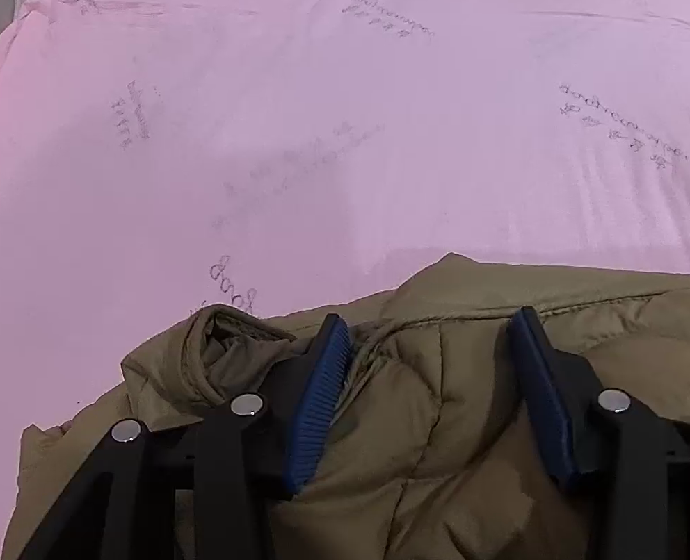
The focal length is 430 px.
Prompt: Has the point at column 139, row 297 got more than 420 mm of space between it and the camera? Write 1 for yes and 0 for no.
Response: 0

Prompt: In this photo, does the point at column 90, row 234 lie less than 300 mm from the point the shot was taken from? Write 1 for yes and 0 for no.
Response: 1

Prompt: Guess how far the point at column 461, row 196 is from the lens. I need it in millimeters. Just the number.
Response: 195

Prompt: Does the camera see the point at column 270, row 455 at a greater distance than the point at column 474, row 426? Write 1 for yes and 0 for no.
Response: 0

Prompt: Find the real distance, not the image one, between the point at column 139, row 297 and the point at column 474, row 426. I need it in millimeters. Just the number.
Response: 164

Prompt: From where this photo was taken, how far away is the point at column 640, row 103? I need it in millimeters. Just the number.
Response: 209

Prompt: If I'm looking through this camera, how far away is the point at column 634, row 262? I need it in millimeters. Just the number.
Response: 160

